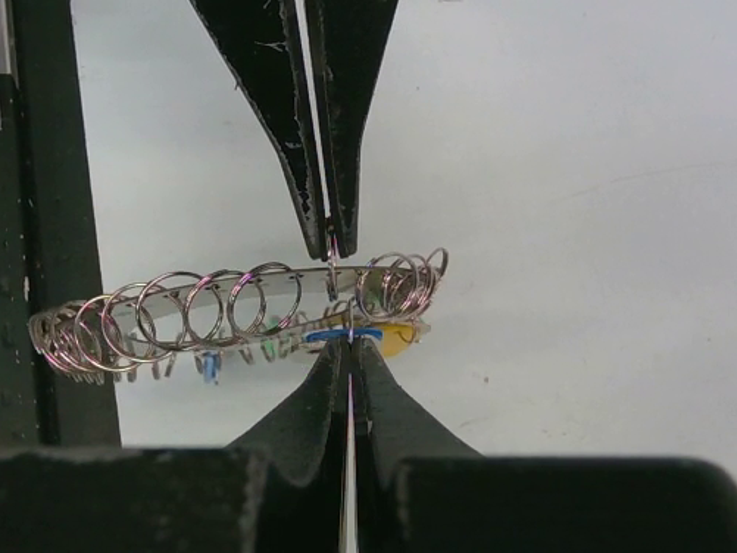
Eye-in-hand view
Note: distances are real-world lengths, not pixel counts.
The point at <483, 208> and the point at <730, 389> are 10 inches apart.
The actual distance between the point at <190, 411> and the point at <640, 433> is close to 13 inches.
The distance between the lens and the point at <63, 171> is 15 inches.
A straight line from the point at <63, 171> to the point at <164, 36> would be 5 inches long.
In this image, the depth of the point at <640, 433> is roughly 17 inches.
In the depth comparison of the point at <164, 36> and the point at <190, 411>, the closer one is the point at <190, 411>.
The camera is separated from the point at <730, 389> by 19 inches.
